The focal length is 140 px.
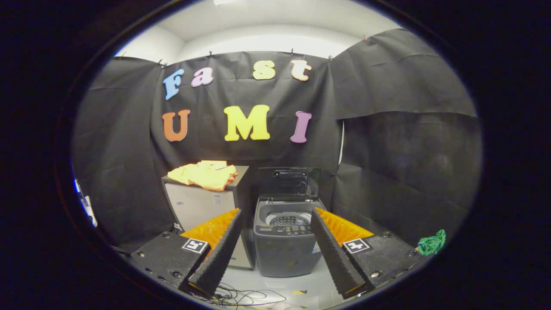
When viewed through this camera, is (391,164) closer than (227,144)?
Yes

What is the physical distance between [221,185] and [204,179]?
0.089m

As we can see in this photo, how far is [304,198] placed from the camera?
0.775m

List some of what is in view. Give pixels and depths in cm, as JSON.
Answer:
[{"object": "cabinet", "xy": [202, 204], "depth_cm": 49.5}]

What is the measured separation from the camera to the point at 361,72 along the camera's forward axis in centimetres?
61.0

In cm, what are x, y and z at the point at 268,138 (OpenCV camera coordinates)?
(-8.5, -16.1, 109.3)

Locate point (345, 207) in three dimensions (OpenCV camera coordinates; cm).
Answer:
(53.7, 48.1, 97.2)

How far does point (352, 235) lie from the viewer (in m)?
0.083

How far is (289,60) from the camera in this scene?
0.964 metres

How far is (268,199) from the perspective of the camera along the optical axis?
779mm

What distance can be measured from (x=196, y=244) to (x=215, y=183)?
0.453 m

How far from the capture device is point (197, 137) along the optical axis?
3.336ft

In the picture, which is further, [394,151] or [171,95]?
[171,95]

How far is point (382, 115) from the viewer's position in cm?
62.3

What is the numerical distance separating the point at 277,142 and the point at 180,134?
0.877 m

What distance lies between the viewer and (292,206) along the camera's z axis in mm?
747

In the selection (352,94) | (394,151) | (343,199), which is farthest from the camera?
(343,199)

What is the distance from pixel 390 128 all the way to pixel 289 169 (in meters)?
0.653
